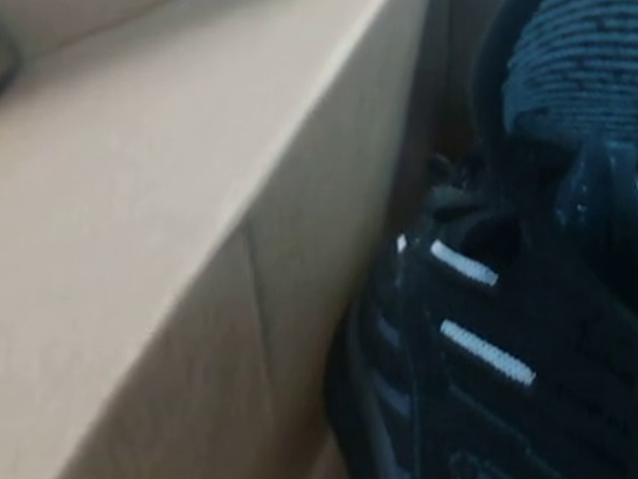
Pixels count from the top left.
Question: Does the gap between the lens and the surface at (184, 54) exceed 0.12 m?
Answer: Yes.

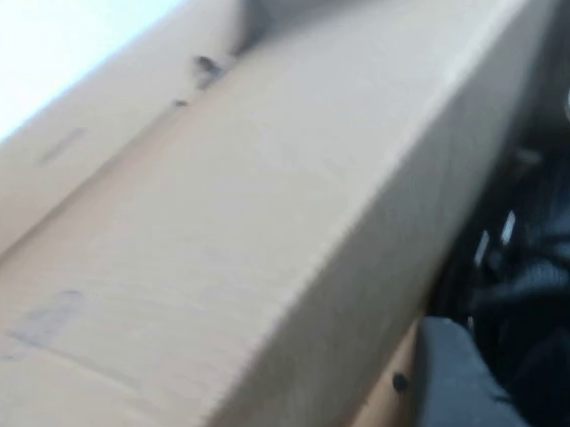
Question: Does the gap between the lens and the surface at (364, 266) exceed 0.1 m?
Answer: Yes.

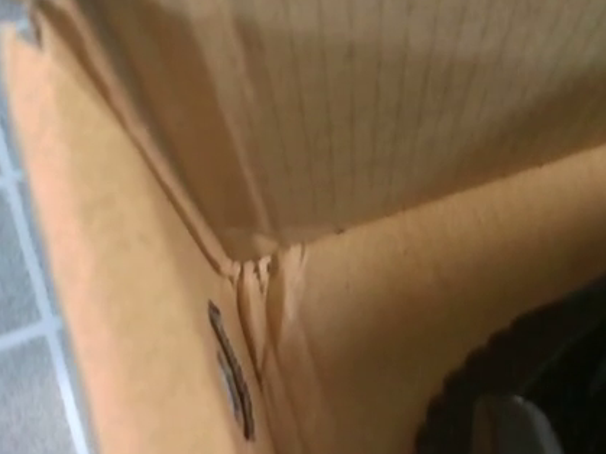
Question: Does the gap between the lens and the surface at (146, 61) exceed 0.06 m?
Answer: Yes.

